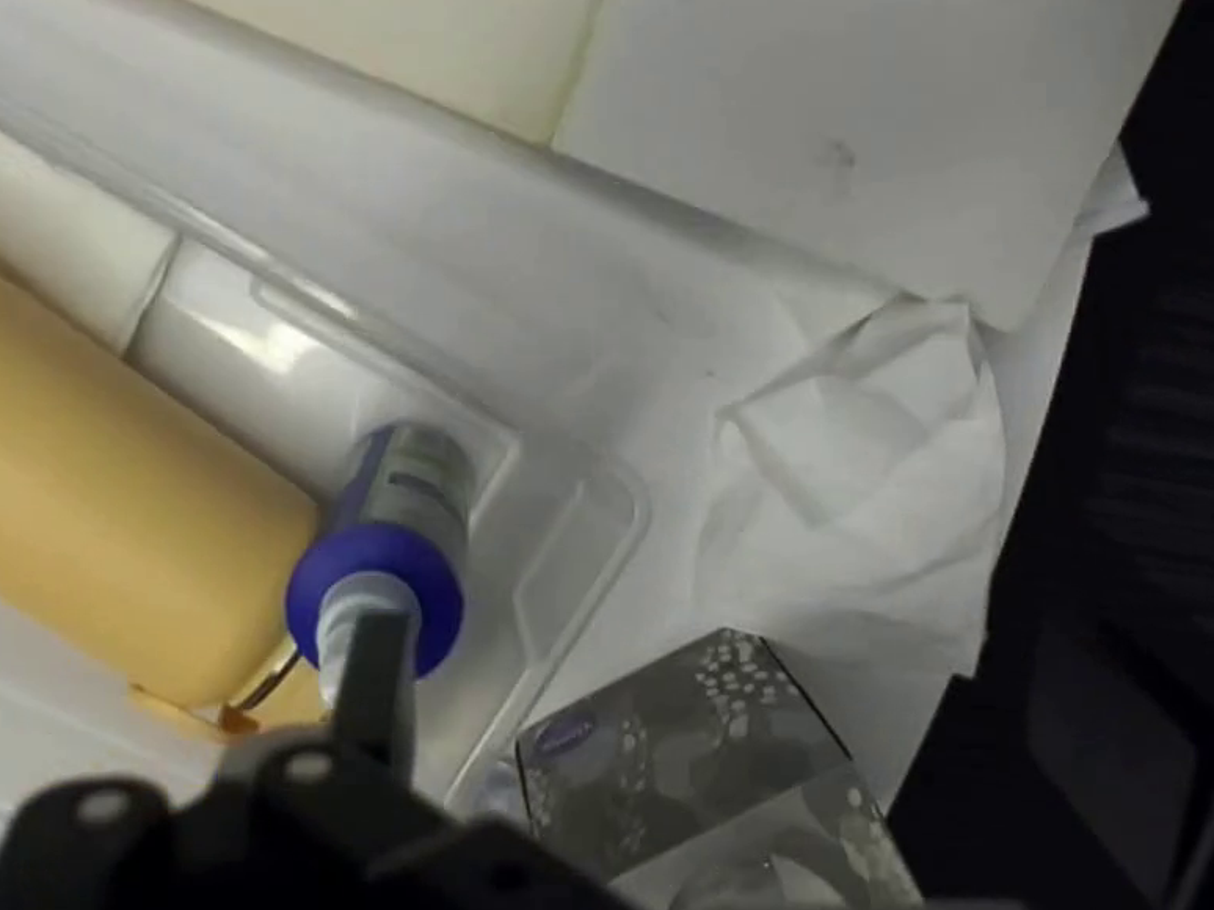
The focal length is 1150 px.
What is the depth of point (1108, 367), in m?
1.292
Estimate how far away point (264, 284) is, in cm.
44.0
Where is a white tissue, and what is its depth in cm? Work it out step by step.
Location: (846, 549)
Edges: (712, 459), (1003, 493)
Size in pixels = √((1003 − 712)² + (493 − 459)²) = 293 px
Real size ≈ 11.1 cm
Depth = focal length × real size / size in pixels = 1150 × 11.1 / 293 = 43.6 cm
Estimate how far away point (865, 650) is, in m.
0.491
